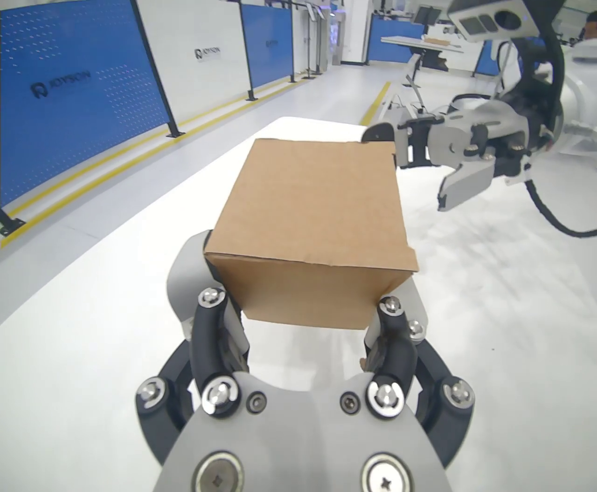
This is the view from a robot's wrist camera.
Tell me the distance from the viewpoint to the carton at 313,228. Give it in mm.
About 89 mm.
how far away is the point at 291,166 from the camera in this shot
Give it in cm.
About 11.4 cm.
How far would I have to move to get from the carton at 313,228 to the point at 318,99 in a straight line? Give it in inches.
About 138.5 in.
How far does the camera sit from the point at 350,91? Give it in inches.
About 128.3 in.
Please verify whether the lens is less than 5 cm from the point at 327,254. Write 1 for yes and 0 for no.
0
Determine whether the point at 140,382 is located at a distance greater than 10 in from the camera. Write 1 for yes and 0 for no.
0
